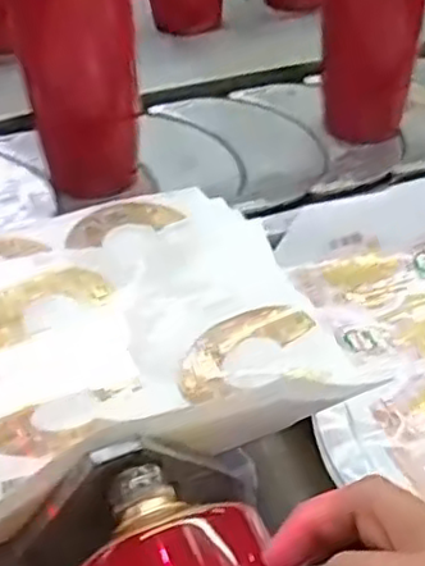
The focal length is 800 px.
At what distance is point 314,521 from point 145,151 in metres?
0.527

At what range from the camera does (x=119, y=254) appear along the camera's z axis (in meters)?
0.549

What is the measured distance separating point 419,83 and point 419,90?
1.4cm

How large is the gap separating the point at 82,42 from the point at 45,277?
0.579 ft

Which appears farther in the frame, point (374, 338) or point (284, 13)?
point (284, 13)

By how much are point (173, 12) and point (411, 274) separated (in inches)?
16.43

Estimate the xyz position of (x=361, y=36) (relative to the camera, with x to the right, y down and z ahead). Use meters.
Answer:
(0.121, -0.194, 0.670)

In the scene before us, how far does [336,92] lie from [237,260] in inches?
9.80

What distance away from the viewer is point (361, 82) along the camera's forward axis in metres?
0.686

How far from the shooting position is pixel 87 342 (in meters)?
0.491

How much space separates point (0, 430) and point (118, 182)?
0.288m

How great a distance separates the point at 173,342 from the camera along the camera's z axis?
48.1 cm

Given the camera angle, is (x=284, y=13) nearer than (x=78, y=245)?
No

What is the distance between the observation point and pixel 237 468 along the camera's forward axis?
42.5 centimetres

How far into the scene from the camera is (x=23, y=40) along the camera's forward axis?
59.8 centimetres

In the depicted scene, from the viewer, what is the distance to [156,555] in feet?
0.953

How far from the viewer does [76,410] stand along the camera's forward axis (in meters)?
0.442

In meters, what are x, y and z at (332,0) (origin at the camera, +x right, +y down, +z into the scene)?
(0.098, -0.222, 0.674)

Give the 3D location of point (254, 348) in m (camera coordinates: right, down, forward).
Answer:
(0.024, 0.038, 0.455)

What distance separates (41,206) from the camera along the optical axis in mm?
656
